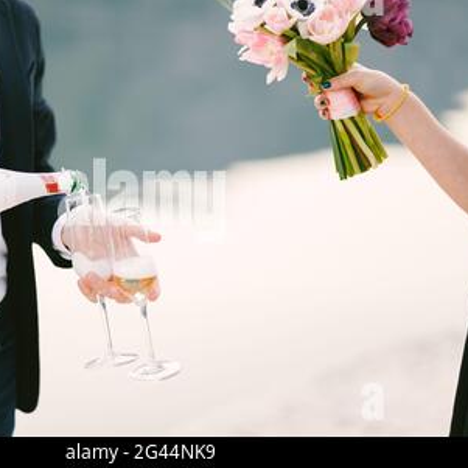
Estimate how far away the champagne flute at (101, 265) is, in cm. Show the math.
Opposite edges: (87, 191), (112, 367)
Physical size ≈ 22.6 cm
Size in pixels = √((112 - 87)² + (367 - 191)²) = 178 px
Focal length ≈ 1920 px
Depth = focal length × physical size / size in pixels = 1920 × 22.6 / 178 = 243.8 cm
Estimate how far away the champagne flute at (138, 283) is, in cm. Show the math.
Opposite edges: (116, 209), (157, 380)
Physical size ≈ 21.9 cm
Size in pixels = √((157 - 116)² + (380 - 209)²) = 176 px
Depth = focal length × physical size / size in pixels = 1920 × 21.9 / 176 = 238.9 cm
